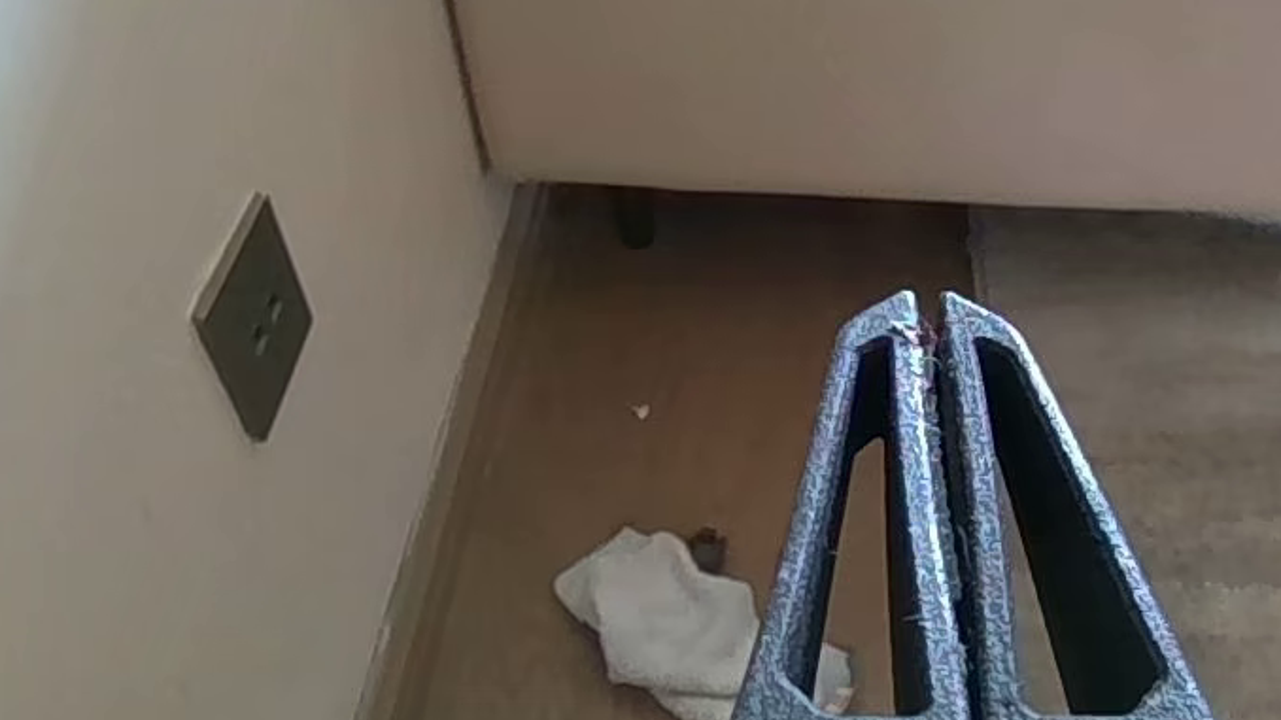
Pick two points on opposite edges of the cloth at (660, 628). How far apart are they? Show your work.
Physical size ≈ 9.3 cm
Opposite edges: (624, 682), (700, 571)
Size in the image = √((700 - 624)² + (682 - 571)²) = 135 px
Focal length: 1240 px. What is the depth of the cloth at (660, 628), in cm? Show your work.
Distance from the camera = focal length × physical size / size in the image = 1240 × 9.3 / 135 = 85.4 cm
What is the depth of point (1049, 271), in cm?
112.4
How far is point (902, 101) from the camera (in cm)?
90.4
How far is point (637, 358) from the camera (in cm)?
104.8
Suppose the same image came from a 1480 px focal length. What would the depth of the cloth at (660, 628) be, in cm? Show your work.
Distance from the camera = focal length × physical size / size in the image = 1480 × 9.3 / 135 = 102.0 cm
